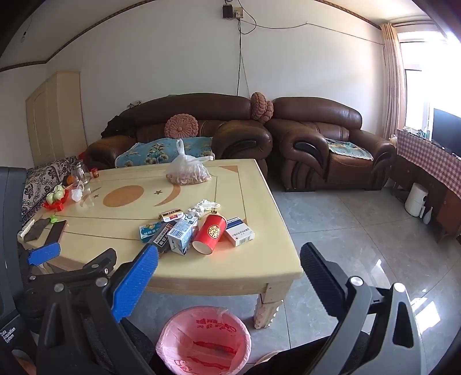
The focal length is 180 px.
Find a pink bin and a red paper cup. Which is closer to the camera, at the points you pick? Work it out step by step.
Pink bin: at (204, 340), depth ≈ 52.3 cm
Red paper cup: at (215, 224), depth ≈ 42.2 cm
Comparison: 42.2 < 52.3
Closer: red paper cup
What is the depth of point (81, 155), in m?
2.021
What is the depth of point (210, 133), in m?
1.776
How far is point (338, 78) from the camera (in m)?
1.708
